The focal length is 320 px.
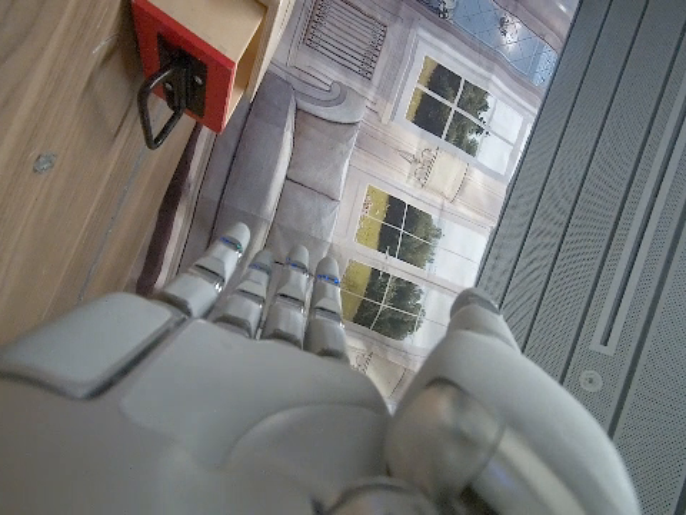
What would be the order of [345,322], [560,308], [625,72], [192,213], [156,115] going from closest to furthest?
1. [156,115]
2. [192,213]
3. [345,322]
4. [560,308]
5. [625,72]

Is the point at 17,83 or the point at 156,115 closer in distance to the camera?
the point at 17,83

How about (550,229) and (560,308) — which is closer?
(560,308)

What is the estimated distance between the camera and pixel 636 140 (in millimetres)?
1438

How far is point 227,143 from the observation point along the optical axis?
28.61 inches

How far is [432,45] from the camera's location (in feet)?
2.877

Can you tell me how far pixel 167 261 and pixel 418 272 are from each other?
632 mm

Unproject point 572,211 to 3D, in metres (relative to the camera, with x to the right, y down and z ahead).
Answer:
(1.117, -0.206, 1.580)

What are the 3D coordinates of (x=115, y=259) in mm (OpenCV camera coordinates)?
(-385, 4, 529)

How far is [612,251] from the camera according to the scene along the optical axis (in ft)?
4.437

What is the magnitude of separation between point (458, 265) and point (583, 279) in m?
0.865

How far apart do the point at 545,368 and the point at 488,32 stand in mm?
1247

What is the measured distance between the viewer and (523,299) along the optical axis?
1.624 m

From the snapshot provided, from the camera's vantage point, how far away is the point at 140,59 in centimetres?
33.6

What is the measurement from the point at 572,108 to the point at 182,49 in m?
2.165

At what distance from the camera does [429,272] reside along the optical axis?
0.904 meters

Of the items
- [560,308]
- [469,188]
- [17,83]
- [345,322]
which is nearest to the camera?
[17,83]

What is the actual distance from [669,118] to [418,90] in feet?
4.099

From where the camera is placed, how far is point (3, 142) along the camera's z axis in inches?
8.05

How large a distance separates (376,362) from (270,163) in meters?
0.577

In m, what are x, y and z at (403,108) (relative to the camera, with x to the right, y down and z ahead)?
(0.161, -0.367, 0.864)

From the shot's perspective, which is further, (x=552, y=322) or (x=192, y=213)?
(x=552, y=322)

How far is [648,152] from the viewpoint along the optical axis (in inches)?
54.38
